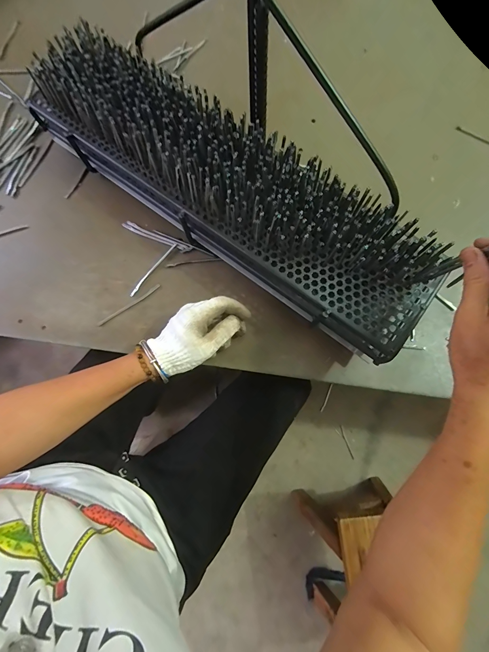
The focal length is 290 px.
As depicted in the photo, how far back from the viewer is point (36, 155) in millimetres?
504

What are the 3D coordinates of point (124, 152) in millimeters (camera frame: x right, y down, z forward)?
(-159, -232, 389)

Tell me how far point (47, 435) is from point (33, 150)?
0.488 m

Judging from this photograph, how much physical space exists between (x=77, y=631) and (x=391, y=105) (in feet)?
2.588

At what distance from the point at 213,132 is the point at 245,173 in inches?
2.68

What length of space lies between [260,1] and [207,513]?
22.59 inches

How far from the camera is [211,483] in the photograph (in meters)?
0.426

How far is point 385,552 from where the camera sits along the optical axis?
0.863 feet

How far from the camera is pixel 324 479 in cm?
89.3

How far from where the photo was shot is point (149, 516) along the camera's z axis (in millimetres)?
408

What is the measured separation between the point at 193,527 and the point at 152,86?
582 millimetres

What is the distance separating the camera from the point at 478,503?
9.14 inches

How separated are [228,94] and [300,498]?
1013 millimetres

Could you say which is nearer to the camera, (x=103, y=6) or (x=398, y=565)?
(x=398, y=565)

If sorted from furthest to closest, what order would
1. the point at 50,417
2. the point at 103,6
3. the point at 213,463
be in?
the point at 103,6, the point at 213,463, the point at 50,417

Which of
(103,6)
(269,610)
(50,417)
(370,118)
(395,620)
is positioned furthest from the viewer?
(269,610)

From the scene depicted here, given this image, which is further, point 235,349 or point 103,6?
point 103,6

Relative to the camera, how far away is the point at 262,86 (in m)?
0.326

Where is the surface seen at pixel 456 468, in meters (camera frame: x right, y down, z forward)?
(0.172, 0.116, 0.237)

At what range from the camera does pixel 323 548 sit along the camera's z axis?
0.827m

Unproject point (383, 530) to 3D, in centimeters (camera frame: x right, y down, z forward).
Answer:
(13.1, 19.2, 27.5)

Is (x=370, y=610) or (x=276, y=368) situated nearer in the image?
(x=370, y=610)

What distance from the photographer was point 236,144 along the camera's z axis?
13.35 inches
